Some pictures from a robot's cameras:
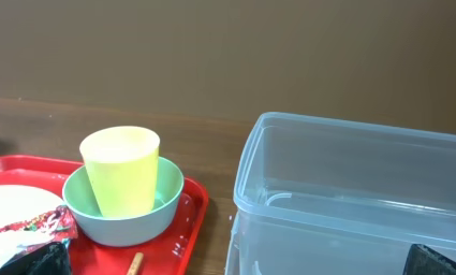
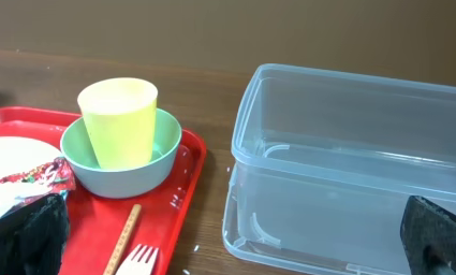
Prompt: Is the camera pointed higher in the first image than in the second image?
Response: yes

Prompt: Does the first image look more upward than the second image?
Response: yes

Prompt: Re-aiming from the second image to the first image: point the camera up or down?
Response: up

